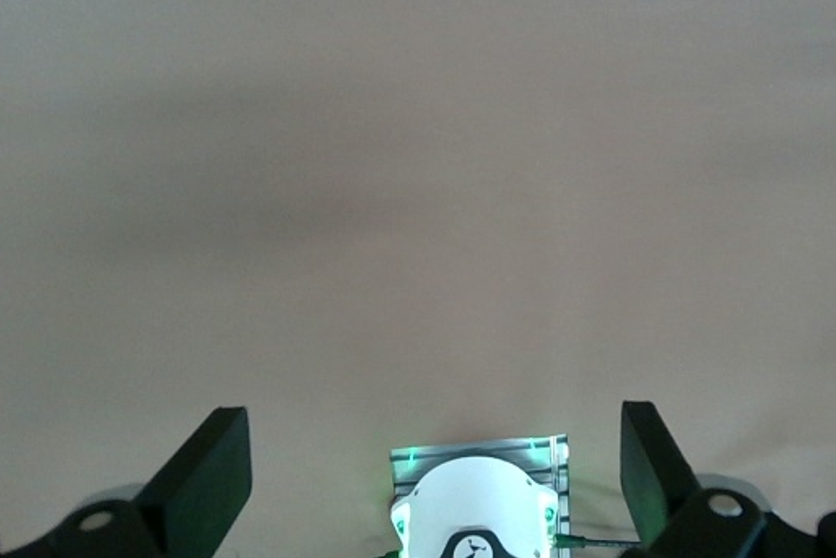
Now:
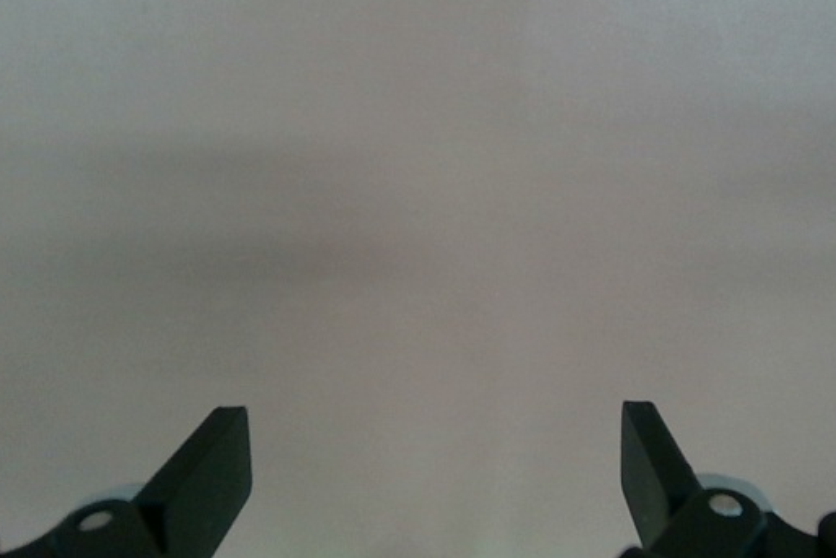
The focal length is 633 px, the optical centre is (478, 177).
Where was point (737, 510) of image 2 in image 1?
on the gripper
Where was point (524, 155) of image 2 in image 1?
[550, 16]
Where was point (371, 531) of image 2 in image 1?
[441, 402]
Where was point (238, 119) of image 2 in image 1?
[252, 15]
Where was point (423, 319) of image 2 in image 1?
[467, 197]
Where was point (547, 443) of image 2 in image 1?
[600, 302]
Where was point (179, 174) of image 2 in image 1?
[203, 80]
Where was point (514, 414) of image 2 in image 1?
[566, 278]
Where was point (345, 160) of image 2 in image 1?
[368, 44]
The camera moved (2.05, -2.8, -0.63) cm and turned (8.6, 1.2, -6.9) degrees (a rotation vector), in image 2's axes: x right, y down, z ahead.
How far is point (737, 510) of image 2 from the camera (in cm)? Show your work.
In image 1: it moves with the camera, so can't triangulate
Estimated depth ≈ 10.2 cm
